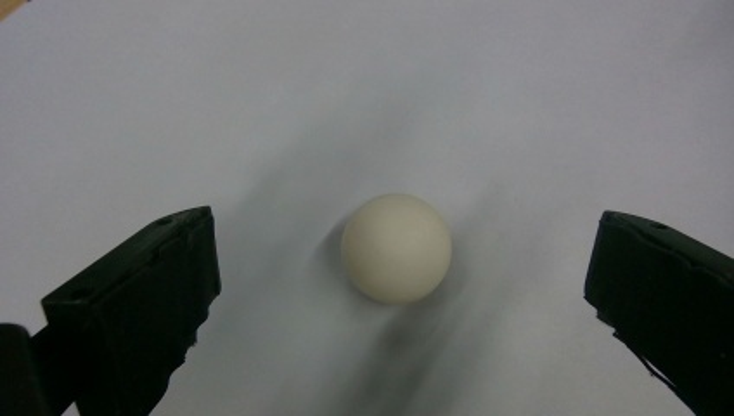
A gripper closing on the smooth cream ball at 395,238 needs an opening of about 1.5 in.
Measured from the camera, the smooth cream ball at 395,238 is 4.8 in away.
